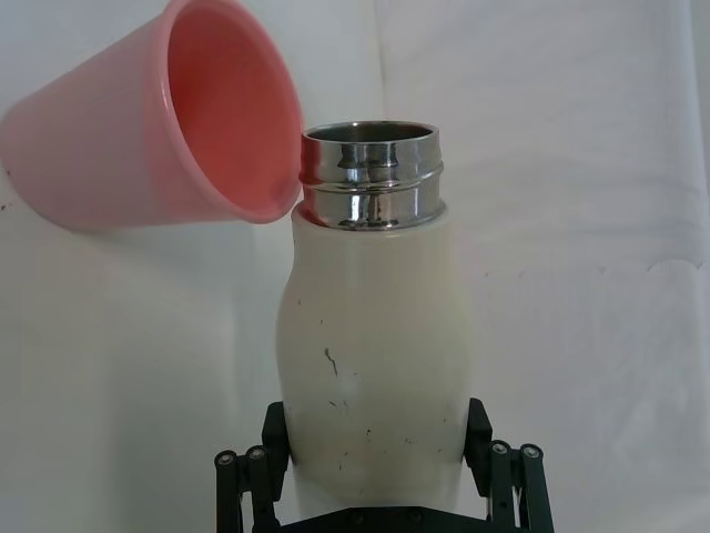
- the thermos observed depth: 12 cm
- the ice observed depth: Not visible
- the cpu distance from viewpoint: Not in view
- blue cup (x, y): Not found
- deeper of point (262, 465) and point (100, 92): Point (262, 465)
